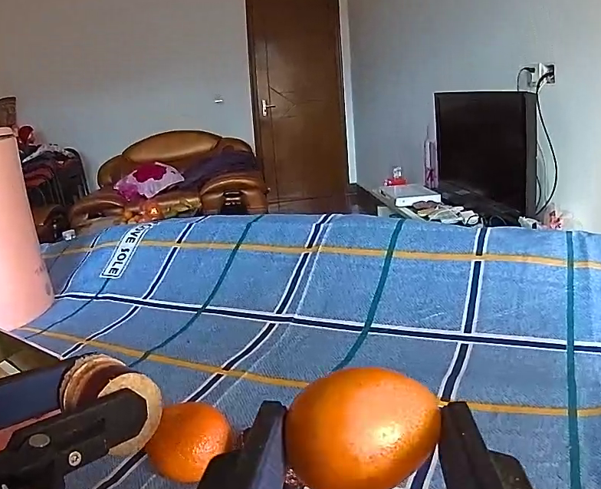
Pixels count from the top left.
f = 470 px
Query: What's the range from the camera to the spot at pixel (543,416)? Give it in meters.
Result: 0.229 m
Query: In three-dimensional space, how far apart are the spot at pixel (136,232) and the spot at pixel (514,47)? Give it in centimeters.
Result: 169.7 cm
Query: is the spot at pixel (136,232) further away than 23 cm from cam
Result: Yes
